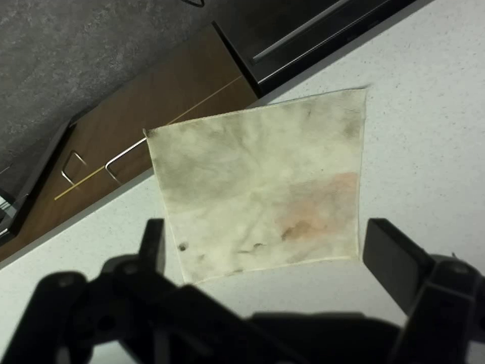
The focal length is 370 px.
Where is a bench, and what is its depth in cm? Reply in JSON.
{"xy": [437, 126], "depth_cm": 50.7}
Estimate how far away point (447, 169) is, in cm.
54.5
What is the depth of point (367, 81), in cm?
47.1
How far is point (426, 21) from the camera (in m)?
0.436
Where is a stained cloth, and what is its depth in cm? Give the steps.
Location: (263, 186)
Endpoints: (164, 205), (359, 172)
Size in the image = sqrt((359 - 164)**2 + (205 - 172)**2) = 198 px
Actual size ~ 28.9 cm
Distance = focal length * actual size / size in the image = 370 * 28.9 / 198 = 54.0 cm
